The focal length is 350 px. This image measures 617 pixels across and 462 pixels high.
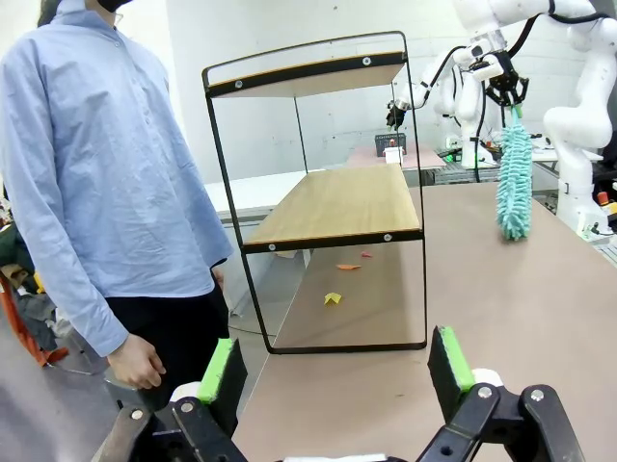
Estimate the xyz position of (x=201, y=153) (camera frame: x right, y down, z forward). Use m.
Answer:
(-0.705, -0.583, 1.998)

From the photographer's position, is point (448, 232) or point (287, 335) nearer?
point (287, 335)

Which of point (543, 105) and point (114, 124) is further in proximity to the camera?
point (543, 105)

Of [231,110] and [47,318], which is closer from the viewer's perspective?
[47,318]

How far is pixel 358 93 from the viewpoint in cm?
329.5

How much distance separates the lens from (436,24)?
2.811 metres

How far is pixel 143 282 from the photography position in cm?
56.1

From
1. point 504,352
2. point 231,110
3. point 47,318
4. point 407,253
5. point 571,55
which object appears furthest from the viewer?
point 571,55

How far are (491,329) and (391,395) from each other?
17.0cm

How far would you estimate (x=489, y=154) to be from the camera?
1826mm

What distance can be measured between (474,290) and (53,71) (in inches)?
29.48

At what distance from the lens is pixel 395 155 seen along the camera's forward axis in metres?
2.047

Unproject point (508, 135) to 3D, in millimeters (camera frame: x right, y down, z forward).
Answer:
(421, -248, 653)

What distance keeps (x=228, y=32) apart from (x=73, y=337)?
251.0 cm

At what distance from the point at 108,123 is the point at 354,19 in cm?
326.9

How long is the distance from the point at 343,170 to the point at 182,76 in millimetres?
1621

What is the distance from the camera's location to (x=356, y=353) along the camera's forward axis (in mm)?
424

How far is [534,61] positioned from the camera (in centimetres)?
280.4

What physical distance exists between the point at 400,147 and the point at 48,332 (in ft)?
7.979

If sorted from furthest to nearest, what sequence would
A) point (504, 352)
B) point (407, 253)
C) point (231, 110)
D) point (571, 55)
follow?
point (571, 55), point (231, 110), point (407, 253), point (504, 352)

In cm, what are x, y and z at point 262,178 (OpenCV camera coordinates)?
(-26.8, -35.2, 170.6)

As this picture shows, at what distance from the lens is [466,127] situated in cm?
180.6

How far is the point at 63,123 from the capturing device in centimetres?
41.6
